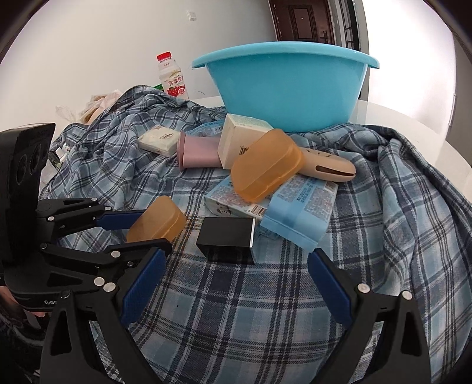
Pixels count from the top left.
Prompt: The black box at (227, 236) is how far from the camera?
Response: It's about 12.6 cm away.

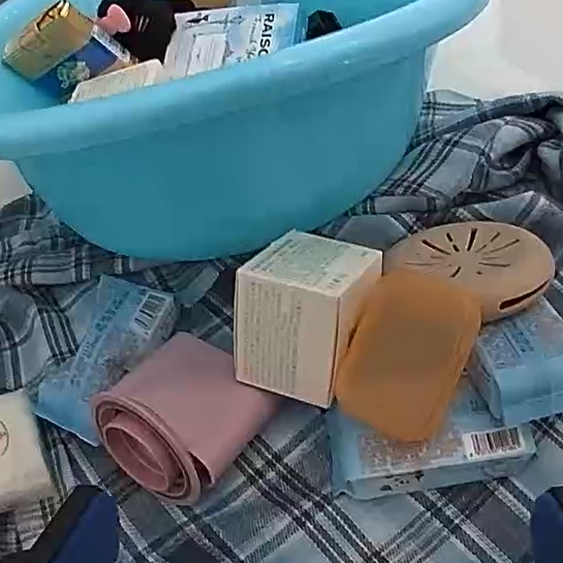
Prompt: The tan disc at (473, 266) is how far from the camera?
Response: It's about 25.0 cm away.

